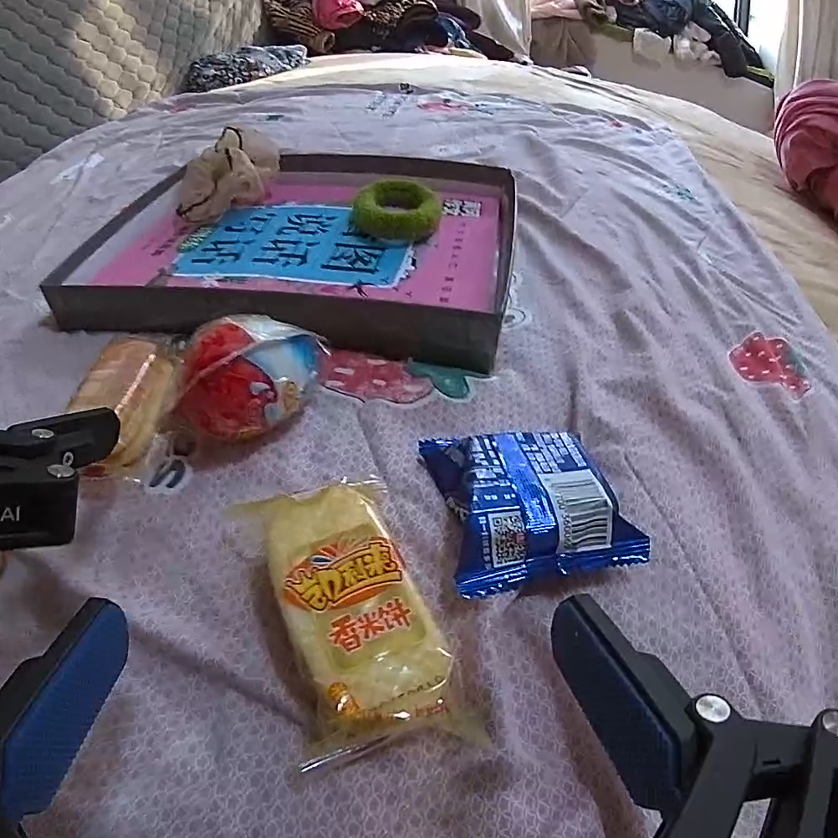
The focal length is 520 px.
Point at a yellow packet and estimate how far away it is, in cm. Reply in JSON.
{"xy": [369, 643], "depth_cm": 13.1}
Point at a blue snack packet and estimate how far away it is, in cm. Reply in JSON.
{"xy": [536, 508], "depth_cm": 15.8}
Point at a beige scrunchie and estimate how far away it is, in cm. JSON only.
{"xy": [233, 175], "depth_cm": 36.2}
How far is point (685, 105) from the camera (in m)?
0.939
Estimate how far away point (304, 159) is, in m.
0.407
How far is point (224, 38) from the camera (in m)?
1.085
